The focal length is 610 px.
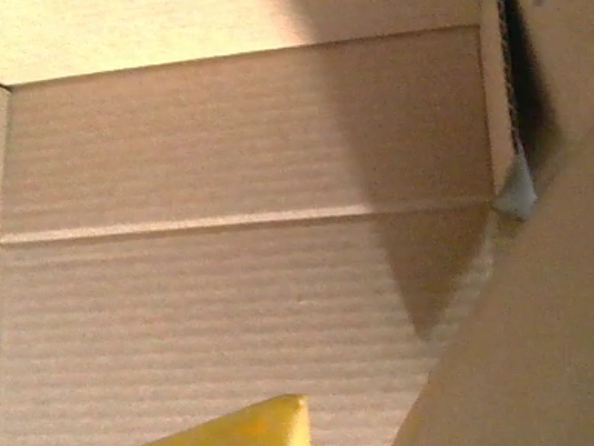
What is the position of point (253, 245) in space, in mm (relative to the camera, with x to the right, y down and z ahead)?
(-12, 6, 168)

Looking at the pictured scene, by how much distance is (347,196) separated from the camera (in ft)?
0.53

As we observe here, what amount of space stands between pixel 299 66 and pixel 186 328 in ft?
0.26

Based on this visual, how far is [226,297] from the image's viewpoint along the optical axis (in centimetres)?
16.9

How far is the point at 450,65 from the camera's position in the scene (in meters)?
0.16

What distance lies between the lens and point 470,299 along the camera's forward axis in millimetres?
150

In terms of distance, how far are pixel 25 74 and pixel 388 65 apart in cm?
11.1

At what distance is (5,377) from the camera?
0.603ft

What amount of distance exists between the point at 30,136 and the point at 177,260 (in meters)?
0.06

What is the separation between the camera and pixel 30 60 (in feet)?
0.60

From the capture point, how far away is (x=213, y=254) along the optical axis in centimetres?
17.1

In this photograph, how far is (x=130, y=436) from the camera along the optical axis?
0.17m

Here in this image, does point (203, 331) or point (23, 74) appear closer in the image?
point (203, 331)

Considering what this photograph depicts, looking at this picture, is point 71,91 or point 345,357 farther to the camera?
point 71,91

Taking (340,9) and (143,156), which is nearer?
(340,9)

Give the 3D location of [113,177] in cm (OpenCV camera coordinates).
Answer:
(-5.3, -1.3, 18.4)

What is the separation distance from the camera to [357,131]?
0.16 m

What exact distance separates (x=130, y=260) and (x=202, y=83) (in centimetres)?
5.5

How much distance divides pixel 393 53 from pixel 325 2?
0.96 inches

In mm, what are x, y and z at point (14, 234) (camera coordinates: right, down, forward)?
(-83, 3, 190)

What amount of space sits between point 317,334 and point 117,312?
5.8 cm
